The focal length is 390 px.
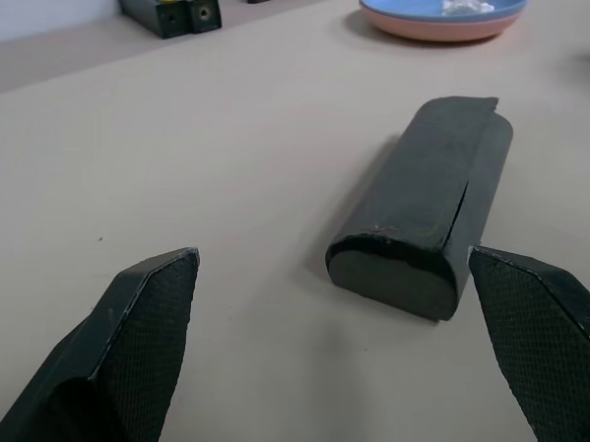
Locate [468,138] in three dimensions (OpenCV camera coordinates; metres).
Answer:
(0.096, -0.046, 0.215)

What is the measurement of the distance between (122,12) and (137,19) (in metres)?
0.074

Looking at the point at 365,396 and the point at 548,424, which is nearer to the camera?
the point at 548,424

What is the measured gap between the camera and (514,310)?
80 millimetres

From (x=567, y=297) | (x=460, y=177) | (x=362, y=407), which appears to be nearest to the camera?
(x=567, y=297)

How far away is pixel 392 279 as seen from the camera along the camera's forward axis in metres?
0.162

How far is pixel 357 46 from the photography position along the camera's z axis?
43.3 cm

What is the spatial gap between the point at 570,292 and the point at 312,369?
102mm

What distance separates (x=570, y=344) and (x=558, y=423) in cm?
1.5

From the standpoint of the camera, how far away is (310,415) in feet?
0.442

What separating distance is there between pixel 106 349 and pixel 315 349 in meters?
0.110

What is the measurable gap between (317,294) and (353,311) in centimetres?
1.8

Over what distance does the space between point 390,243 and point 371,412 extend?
63mm

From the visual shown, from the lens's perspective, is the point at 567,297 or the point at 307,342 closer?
the point at 567,297

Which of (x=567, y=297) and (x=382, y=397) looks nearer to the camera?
(x=567, y=297)

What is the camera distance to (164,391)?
0.249 feet

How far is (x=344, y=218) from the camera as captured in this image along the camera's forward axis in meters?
0.217

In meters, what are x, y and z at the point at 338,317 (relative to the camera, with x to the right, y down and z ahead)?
(0.019, 0.042, 0.170)

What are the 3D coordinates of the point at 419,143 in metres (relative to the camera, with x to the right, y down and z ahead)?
(0.069, -0.043, 0.215)

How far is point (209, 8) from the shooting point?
50.7 cm

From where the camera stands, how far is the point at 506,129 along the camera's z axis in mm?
240

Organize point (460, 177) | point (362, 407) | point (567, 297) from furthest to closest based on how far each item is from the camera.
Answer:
point (460, 177), point (362, 407), point (567, 297)

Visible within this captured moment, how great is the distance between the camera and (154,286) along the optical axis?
0.075 m
